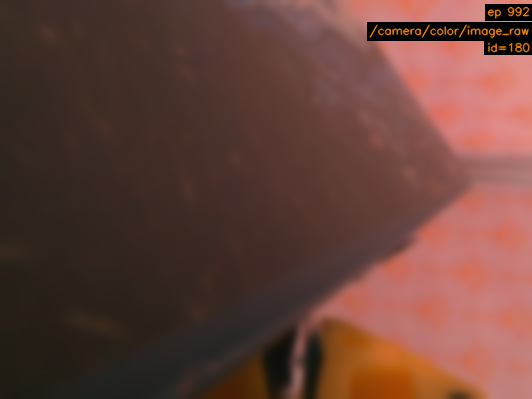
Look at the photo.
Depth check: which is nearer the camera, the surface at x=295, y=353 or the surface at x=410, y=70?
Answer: Closer: the surface at x=295, y=353
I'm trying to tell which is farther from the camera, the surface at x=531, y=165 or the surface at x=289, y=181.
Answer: The surface at x=531, y=165 is more distant.
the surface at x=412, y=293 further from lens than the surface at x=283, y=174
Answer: yep
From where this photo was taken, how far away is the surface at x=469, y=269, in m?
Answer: Approximately 0.69 m.
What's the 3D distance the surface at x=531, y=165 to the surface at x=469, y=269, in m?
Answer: ~0.22 m
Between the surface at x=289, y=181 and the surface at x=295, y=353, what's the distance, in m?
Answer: They're about 0.03 m apart.
